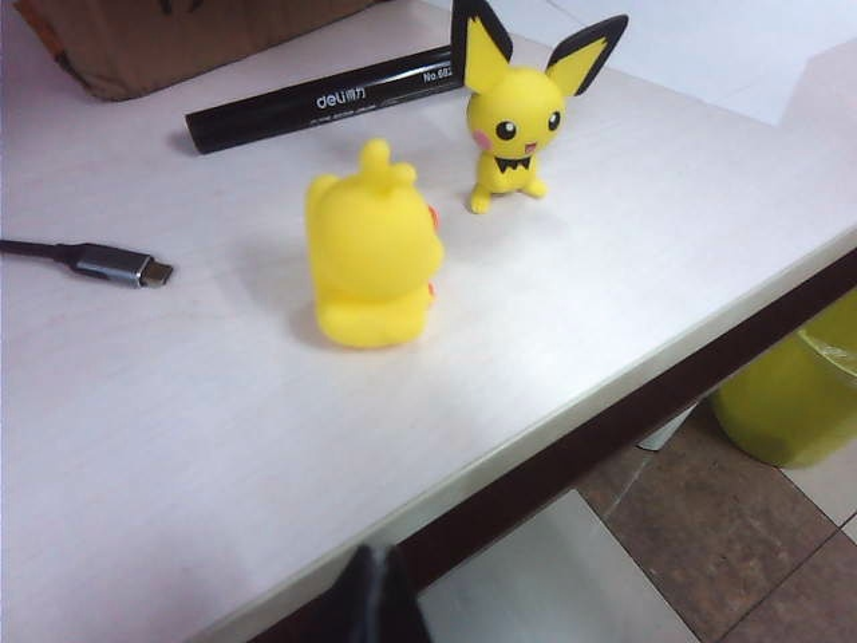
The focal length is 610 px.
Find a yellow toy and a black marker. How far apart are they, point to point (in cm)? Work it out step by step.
Yellow toy: at (376, 251), depth ≈ 16.1 cm
Black marker: at (388, 83), depth ≈ 25.9 cm
Offset across the image ≈ 8.3 cm
Depth offset = 25.9 - 16.1 = 9.8 cm
Straight-line distance = sqrt(offset across the image^2 + depth offset^2) = sqrt(8.3^2 + 9.8^2) = 12.8 cm
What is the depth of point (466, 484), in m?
0.171
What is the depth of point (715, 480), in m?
0.938
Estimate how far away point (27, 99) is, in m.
0.259
